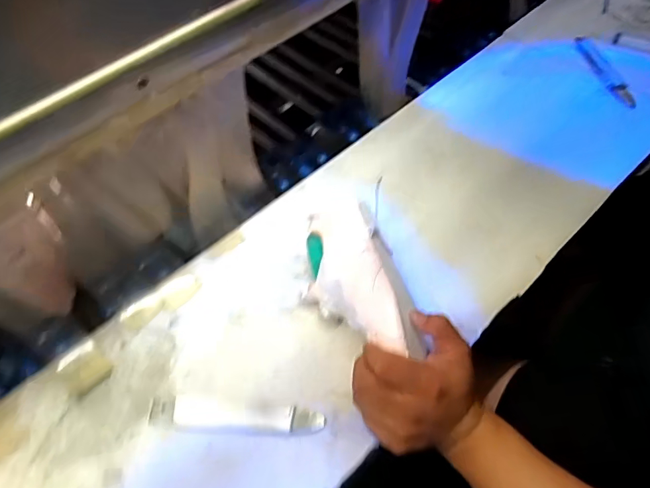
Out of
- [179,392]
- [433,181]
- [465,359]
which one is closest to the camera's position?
[465,359]

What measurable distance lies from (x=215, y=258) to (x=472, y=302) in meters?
0.301

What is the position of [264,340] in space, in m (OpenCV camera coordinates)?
(-0.063, 0.102, 0.494)

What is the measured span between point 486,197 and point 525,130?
0.137 meters

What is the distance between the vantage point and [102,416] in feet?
1.526

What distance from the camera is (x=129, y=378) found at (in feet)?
1.584

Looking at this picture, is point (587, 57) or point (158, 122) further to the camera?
point (587, 57)

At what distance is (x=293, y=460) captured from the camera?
16.91 inches

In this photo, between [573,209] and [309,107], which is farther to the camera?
[309,107]

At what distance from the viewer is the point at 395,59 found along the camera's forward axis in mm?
644

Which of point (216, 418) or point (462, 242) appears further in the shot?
point (462, 242)

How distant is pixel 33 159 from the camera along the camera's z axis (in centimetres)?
38.4

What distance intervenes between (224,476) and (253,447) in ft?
0.115

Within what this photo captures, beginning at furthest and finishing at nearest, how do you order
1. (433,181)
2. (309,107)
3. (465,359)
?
(309,107), (433,181), (465,359)

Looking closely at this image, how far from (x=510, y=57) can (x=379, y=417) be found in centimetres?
58.9

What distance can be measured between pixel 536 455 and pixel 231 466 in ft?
0.894

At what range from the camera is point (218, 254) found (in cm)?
56.8

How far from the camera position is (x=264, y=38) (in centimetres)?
45.5

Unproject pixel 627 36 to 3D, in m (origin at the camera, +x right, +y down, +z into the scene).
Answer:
(0.474, -0.325, 0.712)

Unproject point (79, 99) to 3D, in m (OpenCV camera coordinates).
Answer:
(-0.196, -0.116, 0.381)

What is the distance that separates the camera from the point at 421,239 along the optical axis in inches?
21.51

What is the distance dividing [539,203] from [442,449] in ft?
1.049

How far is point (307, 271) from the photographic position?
0.537m
